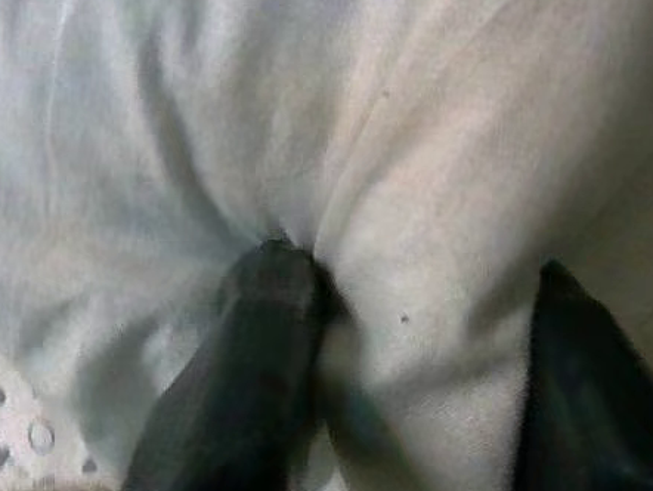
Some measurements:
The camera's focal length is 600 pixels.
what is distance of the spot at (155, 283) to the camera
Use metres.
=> 0.098 m.
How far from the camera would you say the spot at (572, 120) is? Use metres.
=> 0.065 m.
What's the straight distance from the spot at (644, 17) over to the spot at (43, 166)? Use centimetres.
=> 8.4 cm.
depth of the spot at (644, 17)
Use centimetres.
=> 6.5 cm.
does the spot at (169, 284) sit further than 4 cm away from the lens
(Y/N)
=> Y.
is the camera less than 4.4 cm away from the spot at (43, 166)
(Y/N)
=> N.
